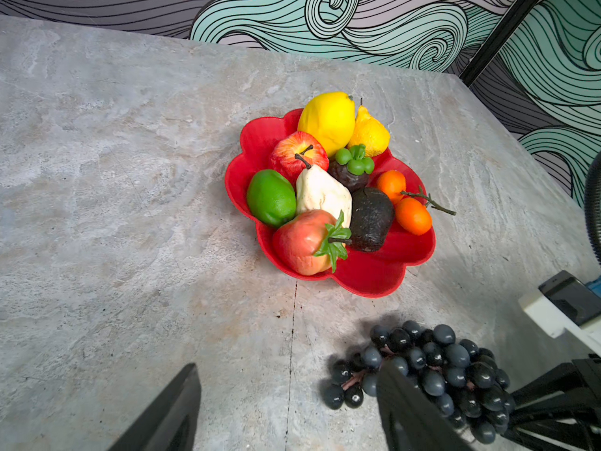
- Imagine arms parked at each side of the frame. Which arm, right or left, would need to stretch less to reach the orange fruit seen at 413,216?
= right
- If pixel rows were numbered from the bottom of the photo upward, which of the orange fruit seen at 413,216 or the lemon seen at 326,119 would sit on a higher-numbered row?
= the lemon
